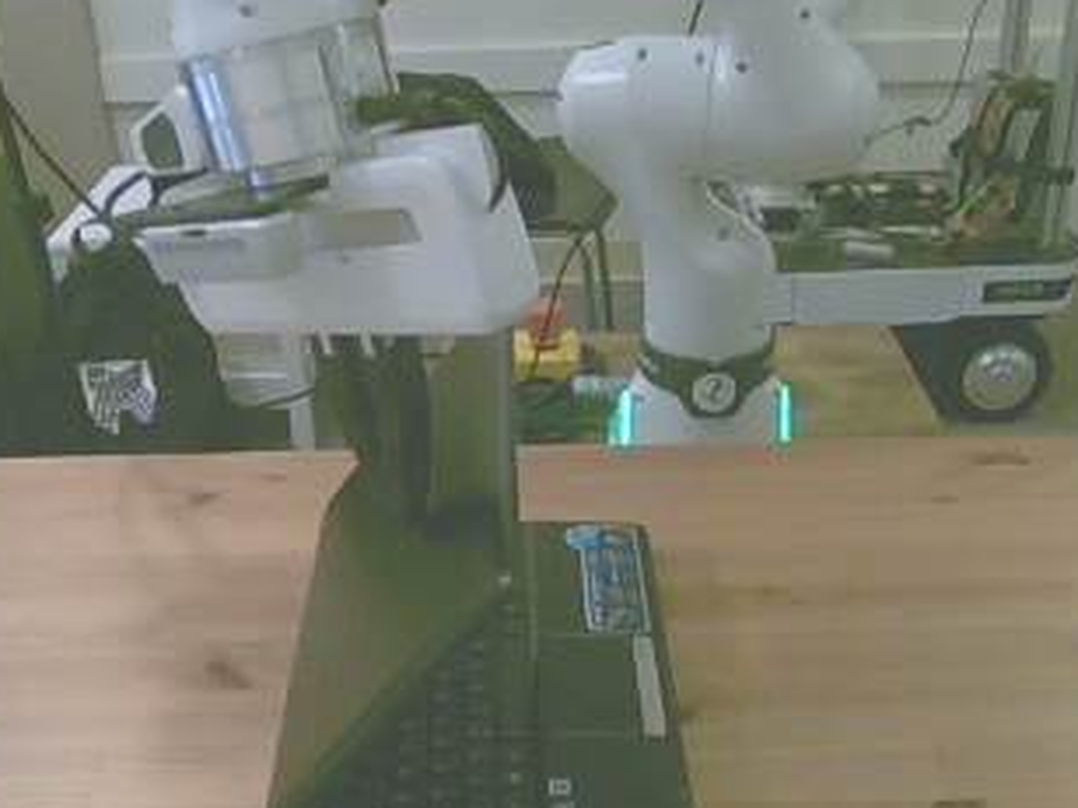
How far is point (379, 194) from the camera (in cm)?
54.3
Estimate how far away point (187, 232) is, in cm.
63.3
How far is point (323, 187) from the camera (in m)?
0.559
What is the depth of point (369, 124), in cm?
54.8
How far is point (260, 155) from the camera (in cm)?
54.4
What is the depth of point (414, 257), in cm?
54.7
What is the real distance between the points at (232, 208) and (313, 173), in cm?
6.3
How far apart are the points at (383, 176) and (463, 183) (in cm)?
3.6
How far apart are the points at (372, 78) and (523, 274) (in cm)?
10.0
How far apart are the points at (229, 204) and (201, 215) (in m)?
0.028
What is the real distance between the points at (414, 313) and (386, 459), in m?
0.090
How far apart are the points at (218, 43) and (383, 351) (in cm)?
14.1
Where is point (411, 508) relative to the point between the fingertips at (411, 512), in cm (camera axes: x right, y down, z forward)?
0.1, -0.1, -1.3
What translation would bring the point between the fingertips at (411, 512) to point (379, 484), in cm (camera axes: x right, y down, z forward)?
-1.4, -1.3, -1.2
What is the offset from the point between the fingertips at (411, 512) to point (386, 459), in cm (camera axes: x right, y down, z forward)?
-1.0, -2.4, -2.4
